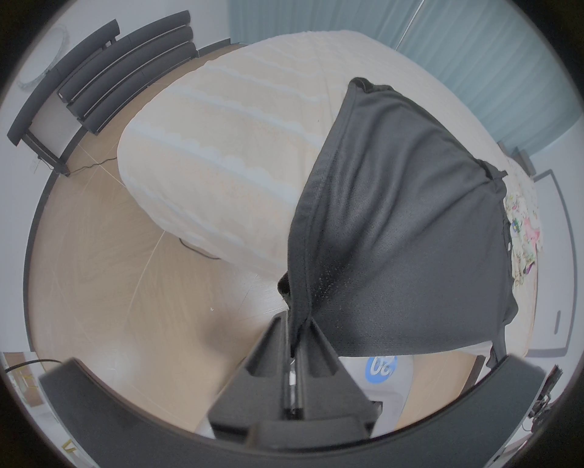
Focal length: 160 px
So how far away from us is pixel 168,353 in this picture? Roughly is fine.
around 41 cm

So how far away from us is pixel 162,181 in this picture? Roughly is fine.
around 14 cm

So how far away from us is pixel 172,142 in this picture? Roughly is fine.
around 13 cm

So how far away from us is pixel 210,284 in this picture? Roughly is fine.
around 51 cm

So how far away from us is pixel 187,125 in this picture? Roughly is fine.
around 14 cm

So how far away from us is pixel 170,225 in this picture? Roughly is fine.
around 22 cm

